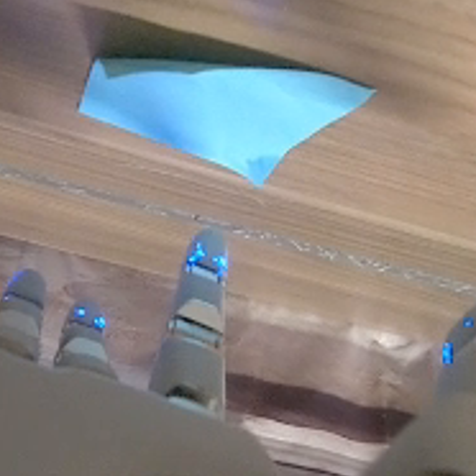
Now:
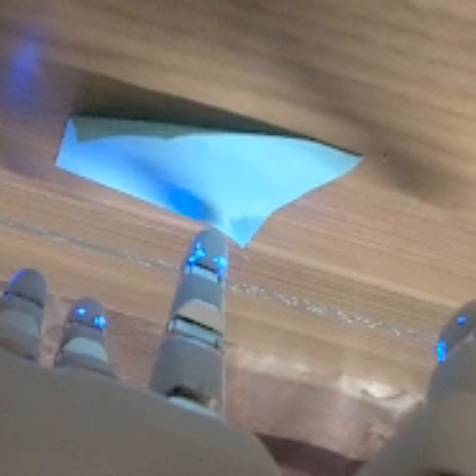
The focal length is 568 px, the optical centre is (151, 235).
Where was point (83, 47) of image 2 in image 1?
out of view
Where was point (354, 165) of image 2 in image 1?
[366, 98]
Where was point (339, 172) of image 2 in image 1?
[351, 107]
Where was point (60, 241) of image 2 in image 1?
[78, 194]
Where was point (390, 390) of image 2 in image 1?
[399, 339]
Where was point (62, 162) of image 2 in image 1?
[85, 107]
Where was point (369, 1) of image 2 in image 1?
out of view
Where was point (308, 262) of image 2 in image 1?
[321, 204]
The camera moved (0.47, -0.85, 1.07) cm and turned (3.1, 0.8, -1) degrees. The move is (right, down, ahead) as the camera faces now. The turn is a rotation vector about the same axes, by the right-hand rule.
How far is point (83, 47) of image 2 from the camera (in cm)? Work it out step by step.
In image 1: out of view, so can't triangulate
Depth by eye ≈ 13.0 cm
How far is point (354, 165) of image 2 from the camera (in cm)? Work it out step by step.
In image 1: (366, 98)
Lens distortion: small, but non-square pixels can throw off triangulation
Depth by eye ≈ 15.0 cm
